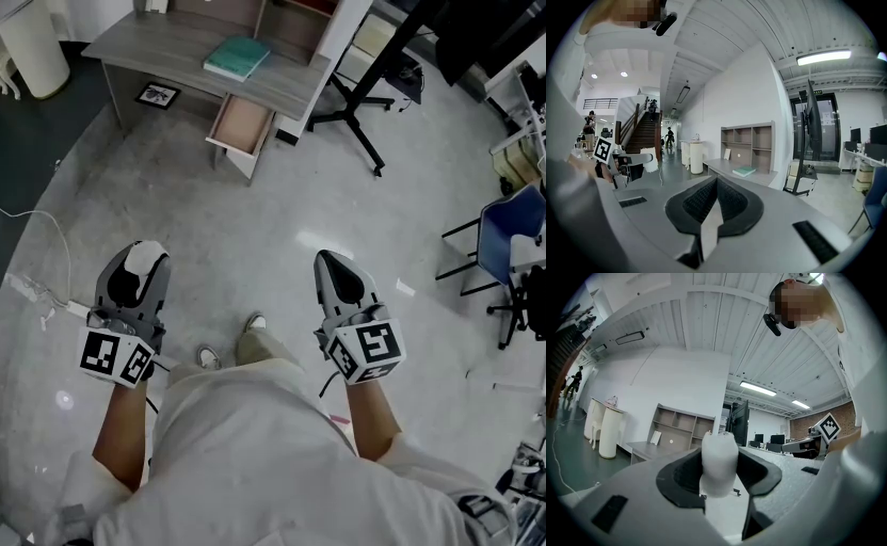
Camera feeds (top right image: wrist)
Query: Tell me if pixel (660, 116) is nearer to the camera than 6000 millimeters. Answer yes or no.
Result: yes
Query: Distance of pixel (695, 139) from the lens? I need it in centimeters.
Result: 256.8 centimeters
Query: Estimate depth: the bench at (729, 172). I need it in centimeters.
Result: 91.5 centimeters
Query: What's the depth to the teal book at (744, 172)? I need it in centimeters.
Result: 82.3 centimeters
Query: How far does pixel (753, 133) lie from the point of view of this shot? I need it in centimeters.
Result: 100.7 centimeters
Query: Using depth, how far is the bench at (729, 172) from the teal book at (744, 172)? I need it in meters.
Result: 0.182 meters
